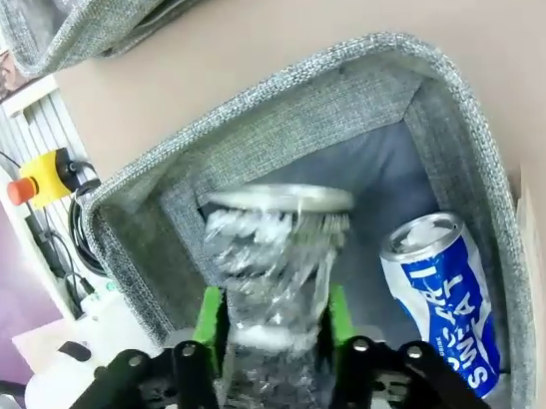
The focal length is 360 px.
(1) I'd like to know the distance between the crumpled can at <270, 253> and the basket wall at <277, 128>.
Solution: Around 0.115 m.
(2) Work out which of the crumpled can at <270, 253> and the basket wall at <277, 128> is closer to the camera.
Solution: The crumpled can is closer.
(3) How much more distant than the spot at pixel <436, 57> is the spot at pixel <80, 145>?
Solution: I'd say 0.365 m.
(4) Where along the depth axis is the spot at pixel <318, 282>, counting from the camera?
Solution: Around 0.126 m.
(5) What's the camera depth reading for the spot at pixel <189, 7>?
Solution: About 0.218 m from the camera.
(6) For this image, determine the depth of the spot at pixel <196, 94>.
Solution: The depth is 0.242 m.
